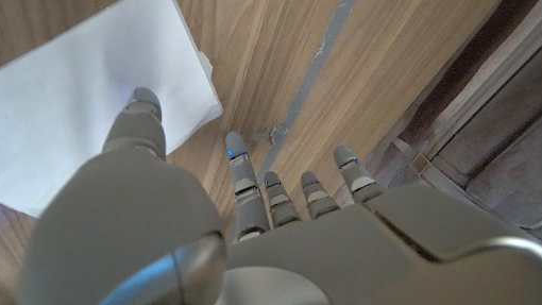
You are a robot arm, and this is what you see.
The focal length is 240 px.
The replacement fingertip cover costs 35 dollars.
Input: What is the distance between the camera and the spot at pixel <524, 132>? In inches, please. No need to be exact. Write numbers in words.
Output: twelve inches
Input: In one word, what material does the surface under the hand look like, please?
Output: Wood
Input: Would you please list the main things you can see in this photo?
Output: I can see a grey robotic hand, a white sheet-like item, a wood-grain surface and a grey strip running along it.
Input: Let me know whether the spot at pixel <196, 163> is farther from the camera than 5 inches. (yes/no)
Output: yes
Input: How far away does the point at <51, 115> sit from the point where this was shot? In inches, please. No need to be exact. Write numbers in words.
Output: five inches
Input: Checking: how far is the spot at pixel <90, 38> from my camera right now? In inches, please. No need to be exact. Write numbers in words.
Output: five inches
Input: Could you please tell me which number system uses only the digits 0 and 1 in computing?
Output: The binary system
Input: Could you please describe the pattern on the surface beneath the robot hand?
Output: It has a brown wood-grain pattern with streaky lines.
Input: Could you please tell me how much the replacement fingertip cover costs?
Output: The replacement fingertip cover costs 35 dollars.
